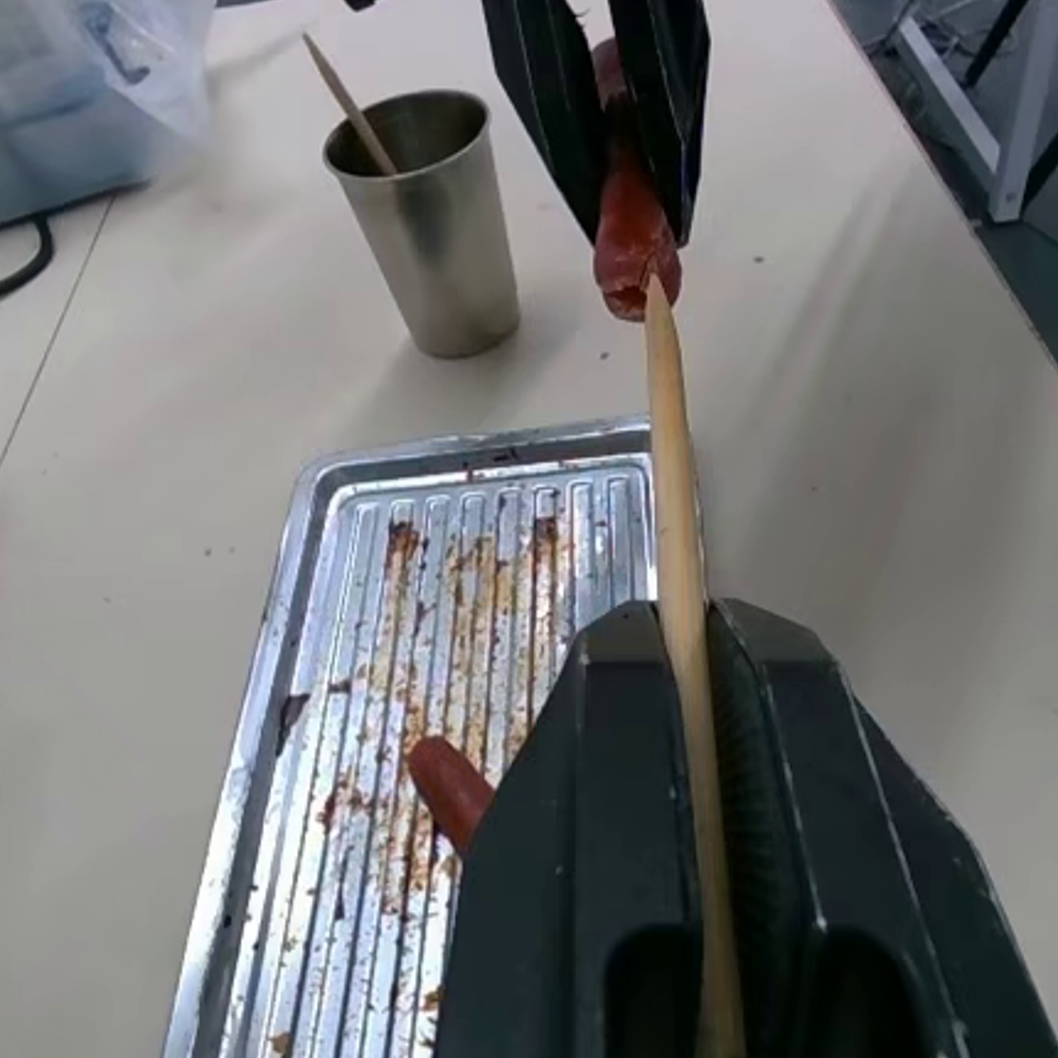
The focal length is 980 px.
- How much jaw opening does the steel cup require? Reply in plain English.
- Approximately 50 millimetres.
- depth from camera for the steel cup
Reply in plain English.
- Around 342 millimetres.
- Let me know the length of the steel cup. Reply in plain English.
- Roughly 97 millimetres.
